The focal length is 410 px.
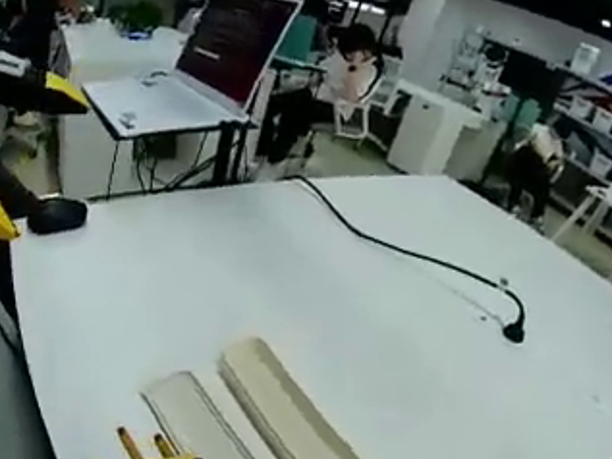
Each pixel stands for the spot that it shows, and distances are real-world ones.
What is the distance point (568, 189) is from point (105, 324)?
5.685 m

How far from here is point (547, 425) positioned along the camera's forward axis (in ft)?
1.311

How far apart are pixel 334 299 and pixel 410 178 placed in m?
0.681

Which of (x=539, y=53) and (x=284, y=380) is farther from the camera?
(x=539, y=53)

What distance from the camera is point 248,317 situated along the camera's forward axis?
0.473 m

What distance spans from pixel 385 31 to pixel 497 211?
550.5 cm

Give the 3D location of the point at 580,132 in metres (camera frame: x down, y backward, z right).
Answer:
(-1.499, -4.637, 3.675)

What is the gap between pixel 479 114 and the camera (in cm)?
390.2

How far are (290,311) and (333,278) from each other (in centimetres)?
10.8

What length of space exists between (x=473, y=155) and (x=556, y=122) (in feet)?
6.615

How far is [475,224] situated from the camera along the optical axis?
957mm

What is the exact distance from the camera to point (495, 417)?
1.320 ft

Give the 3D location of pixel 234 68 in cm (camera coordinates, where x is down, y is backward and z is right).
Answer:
(-32.7, -78.2, -15.6)

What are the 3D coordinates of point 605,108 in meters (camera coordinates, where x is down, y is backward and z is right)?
(-1.872, -4.418, 4.006)

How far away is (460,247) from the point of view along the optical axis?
2.626ft

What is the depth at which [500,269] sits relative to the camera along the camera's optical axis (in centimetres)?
76.5

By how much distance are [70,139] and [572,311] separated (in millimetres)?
2344

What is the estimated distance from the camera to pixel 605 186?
424.2 centimetres

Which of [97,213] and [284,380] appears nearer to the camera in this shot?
[284,380]

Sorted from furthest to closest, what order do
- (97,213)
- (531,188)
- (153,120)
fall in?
1. (531,188)
2. (153,120)
3. (97,213)

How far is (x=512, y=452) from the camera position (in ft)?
1.169

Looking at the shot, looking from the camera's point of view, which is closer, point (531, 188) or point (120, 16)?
point (120, 16)

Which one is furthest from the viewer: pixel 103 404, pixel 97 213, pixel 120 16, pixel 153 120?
pixel 120 16
